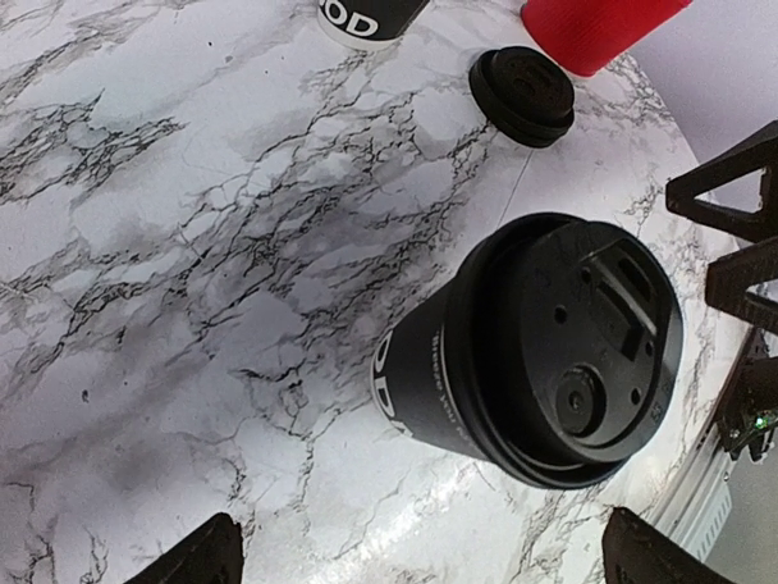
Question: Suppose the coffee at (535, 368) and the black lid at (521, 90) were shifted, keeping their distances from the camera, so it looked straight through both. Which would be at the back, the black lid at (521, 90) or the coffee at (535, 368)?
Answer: The black lid.

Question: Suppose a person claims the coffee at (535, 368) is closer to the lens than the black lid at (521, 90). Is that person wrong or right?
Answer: Right.

